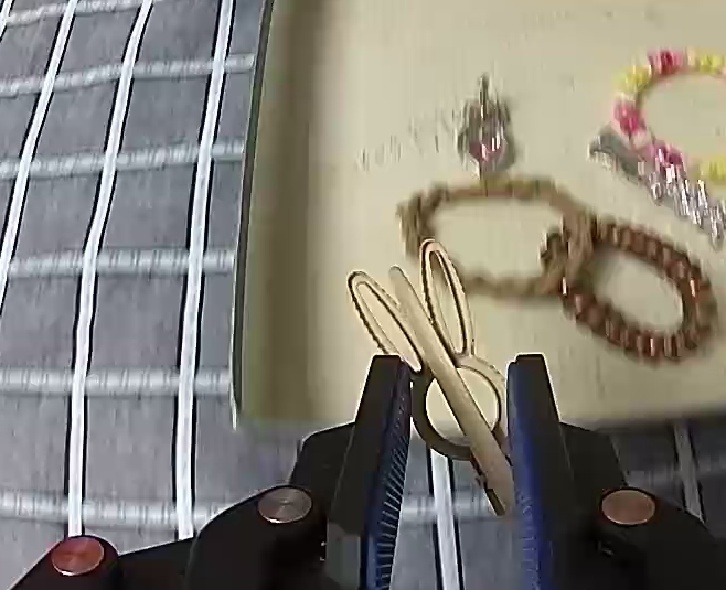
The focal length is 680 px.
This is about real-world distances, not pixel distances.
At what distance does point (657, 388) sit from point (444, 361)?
0.351 ft

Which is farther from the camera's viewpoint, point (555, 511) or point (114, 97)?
point (114, 97)

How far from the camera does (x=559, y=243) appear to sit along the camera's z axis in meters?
0.21

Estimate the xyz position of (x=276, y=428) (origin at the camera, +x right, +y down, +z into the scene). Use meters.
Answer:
(-0.023, 0.036, 0.178)

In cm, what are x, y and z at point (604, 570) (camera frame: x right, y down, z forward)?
(2.6, 3.2, 7.0)

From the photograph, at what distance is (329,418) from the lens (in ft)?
0.68

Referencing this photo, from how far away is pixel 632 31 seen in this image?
10.04 inches

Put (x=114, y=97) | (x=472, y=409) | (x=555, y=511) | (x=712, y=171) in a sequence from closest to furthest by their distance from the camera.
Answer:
1. (x=555, y=511)
2. (x=472, y=409)
3. (x=712, y=171)
4. (x=114, y=97)

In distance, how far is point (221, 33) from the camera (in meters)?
0.27

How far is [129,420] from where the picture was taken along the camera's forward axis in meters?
0.21

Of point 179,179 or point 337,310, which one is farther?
point 179,179

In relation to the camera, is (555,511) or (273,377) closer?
(555,511)

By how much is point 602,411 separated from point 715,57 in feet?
0.53

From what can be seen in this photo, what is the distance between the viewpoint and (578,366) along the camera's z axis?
0.679 ft

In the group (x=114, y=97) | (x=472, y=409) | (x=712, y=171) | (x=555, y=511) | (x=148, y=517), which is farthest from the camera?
(x=114, y=97)

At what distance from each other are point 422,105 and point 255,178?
74 millimetres

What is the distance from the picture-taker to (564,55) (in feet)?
0.82

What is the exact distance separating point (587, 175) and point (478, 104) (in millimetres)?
48

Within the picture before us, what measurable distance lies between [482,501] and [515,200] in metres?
0.10

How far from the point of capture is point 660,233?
22.1 centimetres

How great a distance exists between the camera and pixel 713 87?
0.24 m

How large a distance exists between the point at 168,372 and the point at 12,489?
2.77 inches

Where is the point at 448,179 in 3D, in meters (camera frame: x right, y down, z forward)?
(0.029, -0.040, 0.231)
